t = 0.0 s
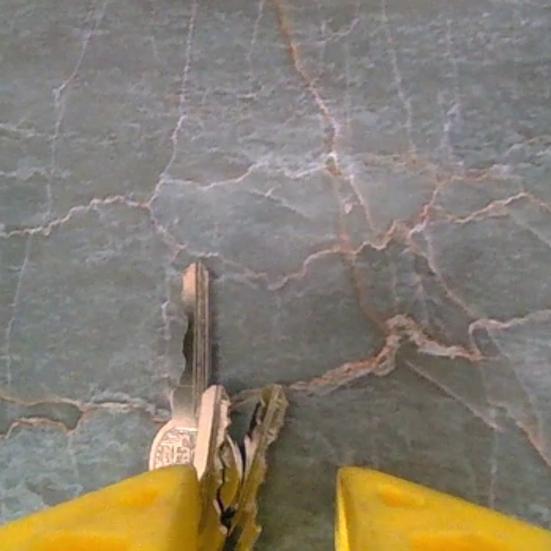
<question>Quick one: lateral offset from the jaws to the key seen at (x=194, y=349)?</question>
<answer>Left by 0.5 inches</answer>
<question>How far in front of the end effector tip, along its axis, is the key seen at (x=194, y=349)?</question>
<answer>0.6 inches</answer>
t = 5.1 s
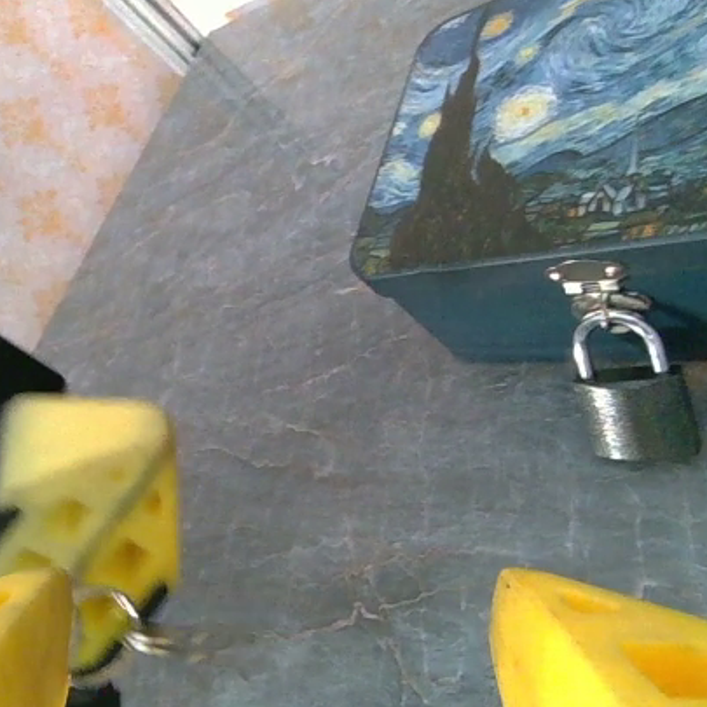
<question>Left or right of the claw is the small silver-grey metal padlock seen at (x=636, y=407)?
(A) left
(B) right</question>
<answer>B</answer>
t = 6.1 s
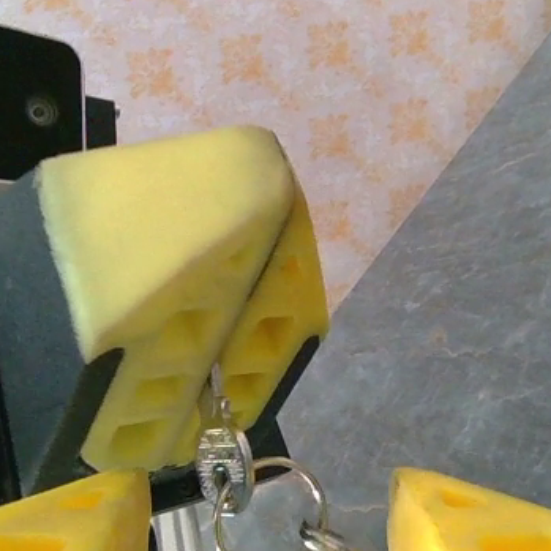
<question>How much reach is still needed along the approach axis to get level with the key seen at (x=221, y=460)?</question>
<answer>0.9 inches</answer>
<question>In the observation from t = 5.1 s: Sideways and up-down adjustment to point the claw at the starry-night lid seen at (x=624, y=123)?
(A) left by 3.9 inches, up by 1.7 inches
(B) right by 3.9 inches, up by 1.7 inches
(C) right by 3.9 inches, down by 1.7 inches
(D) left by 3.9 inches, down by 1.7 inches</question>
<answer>B</answer>
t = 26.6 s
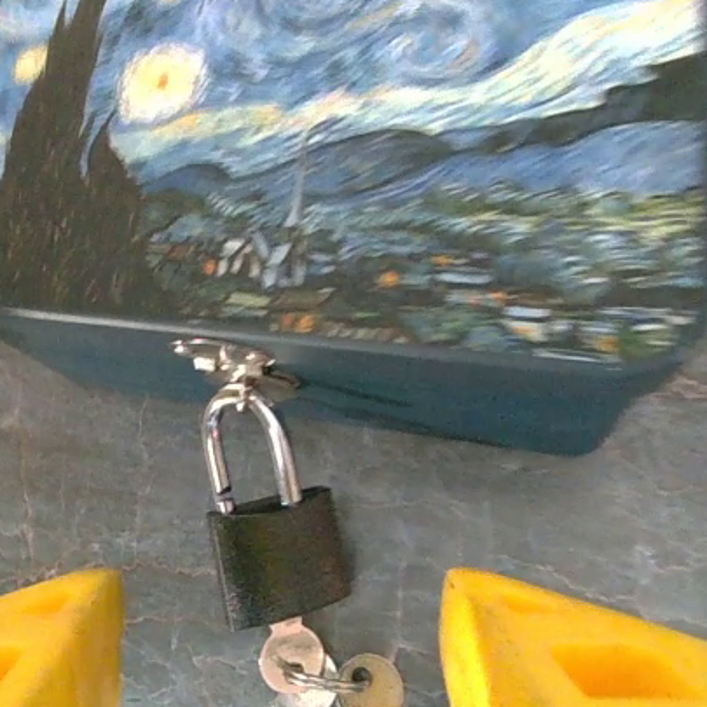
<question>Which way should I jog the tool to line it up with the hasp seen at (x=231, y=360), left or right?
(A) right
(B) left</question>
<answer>B</answer>
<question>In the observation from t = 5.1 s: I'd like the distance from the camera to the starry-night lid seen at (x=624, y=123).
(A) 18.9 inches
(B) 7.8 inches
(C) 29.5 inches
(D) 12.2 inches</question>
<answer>B</answer>
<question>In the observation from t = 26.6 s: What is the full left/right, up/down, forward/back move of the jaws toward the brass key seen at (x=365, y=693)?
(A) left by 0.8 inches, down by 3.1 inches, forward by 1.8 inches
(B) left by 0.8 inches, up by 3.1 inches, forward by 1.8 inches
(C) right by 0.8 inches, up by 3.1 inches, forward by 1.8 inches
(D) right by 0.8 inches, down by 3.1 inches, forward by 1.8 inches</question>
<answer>D</answer>
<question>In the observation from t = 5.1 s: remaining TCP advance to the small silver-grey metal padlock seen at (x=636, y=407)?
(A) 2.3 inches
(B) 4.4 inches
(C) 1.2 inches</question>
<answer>B</answer>
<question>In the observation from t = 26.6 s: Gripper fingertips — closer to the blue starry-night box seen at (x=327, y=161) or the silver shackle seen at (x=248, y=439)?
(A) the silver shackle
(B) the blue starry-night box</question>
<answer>B</answer>
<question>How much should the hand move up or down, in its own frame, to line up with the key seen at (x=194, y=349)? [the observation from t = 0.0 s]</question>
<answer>Up by 0.6 inches</answer>
